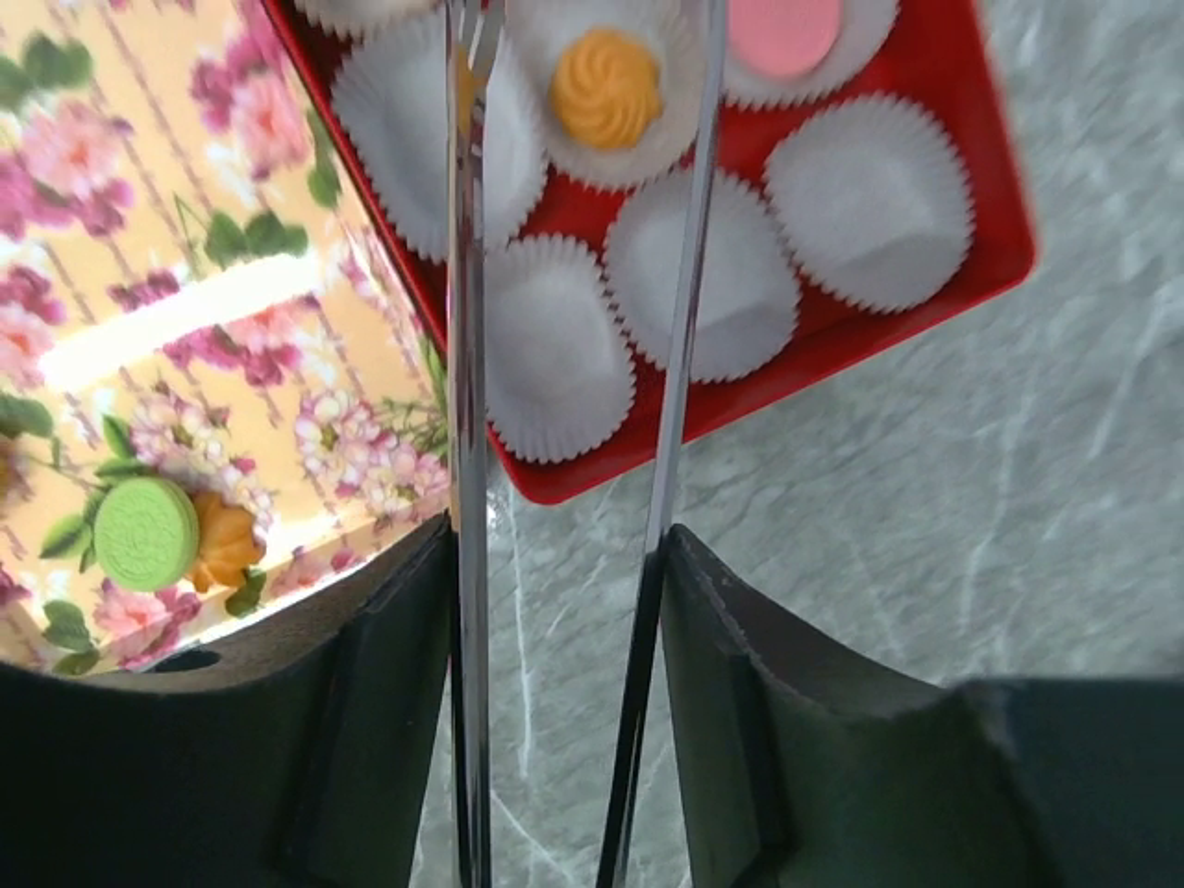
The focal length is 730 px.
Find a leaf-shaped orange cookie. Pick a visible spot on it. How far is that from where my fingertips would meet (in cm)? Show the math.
Where the fingertips would meet: pixel (560, 534), depth ≈ 14.9 cm
Leaf-shaped orange cookie: pixel (228, 550), depth ≈ 28.9 cm
Forward = object depth - fingertip depth = 28.9 - 14.9 = 14.0 cm
Right of the fingertips ≈ -13.9 cm
Down from the fingertips ≈ 2.3 cm
Distance = √(forward² + right² + down²) = √(14.0² + (-13.9)² + 2.3²) = 19.9 cm
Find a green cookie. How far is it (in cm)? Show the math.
Position in the image: (145, 522)
Edges: (147, 478), (147, 591)
Size in the image = 591 - 478 = 113 px
True size ≈ 4.3 cm
Distance = focal length · true size / size in the image = 730 · 4.3 / 113 = 27.8 cm
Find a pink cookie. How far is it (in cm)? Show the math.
Position in the image: (779, 37)
Edges: (729, 39), (835, 39)
Size in the image = 835 - 729 = 106 px
True size ≈ 3.9 cm
Distance = focal length · true size / size in the image = 730 · 3.9 / 106 = 26.9 cm
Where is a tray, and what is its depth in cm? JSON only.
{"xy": [931, 63], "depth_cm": 25.2}
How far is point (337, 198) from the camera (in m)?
0.27
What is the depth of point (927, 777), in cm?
3.9
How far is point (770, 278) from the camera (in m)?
0.28
